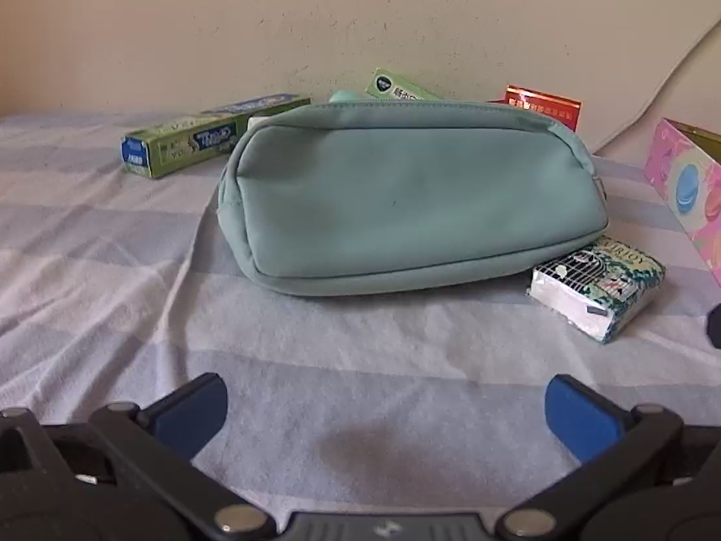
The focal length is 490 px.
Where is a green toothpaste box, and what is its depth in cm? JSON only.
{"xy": [206, 136], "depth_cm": 37.4}
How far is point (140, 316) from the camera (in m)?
0.210
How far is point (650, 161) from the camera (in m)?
0.486
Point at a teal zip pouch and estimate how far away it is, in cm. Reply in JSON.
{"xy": [416, 203], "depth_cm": 25.3}
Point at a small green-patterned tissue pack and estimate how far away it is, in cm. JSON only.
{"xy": [601, 284], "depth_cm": 23.9}
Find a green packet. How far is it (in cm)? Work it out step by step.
Pixel: (400, 85)
Opposite edges: (370, 82), (435, 94)
Size in the image = sqrt((435 - 370)^2 + (94 - 82)^2) = 66 px
True size: about 5.9 cm
Distance from the camera = focal length * true size / size in the image = 490 * 5.9 / 66 = 43.8 cm
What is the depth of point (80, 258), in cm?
24.6
